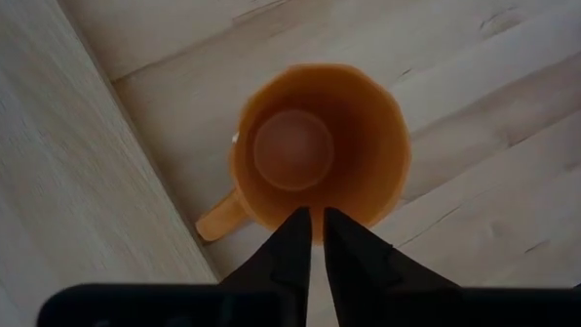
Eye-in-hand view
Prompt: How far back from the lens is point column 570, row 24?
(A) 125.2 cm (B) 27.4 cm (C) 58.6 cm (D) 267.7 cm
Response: (B)

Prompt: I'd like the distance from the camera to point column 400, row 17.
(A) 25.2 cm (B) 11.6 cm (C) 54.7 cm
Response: (A)

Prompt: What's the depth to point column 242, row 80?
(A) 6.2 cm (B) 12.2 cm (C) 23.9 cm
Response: (C)

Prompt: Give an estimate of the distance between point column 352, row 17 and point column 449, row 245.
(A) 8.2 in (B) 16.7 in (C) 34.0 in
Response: (A)

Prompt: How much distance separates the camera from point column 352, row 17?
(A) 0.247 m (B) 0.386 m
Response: (A)

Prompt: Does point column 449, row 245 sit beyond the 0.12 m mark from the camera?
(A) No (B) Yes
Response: (B)

